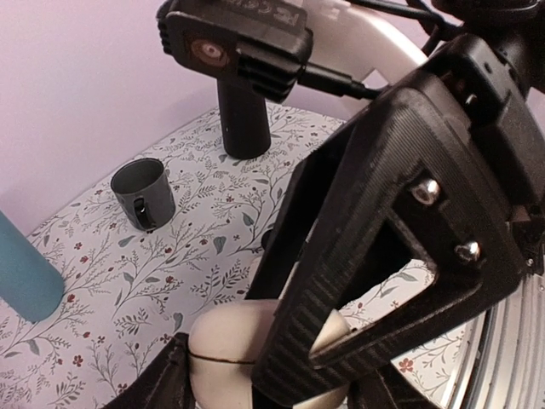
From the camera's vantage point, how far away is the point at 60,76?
409mm

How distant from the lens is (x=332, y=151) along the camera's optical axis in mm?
113

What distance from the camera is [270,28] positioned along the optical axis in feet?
0.251

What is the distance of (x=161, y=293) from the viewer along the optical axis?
0.357m

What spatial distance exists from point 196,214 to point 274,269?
14.75 inches

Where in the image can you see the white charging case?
(223, 354)

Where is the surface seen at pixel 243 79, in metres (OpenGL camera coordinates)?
(-0.009, 0.043, -0.097)

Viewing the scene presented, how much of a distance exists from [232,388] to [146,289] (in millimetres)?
338

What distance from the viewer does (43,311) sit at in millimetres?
308

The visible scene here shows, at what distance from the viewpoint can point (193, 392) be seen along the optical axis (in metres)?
0.068

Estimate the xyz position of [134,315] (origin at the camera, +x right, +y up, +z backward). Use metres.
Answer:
(-0.177, -0.150, -0.331)

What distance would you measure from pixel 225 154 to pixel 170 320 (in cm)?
36.2

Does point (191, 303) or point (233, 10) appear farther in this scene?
point (191, 303)

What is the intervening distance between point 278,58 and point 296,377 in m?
0.090

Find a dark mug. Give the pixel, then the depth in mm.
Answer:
(143, 193), 385 mm

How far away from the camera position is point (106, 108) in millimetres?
519

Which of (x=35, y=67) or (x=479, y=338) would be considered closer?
(x=479, y=338)

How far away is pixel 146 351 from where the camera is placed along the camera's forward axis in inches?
11.61

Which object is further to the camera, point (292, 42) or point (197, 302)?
point (197, 302)
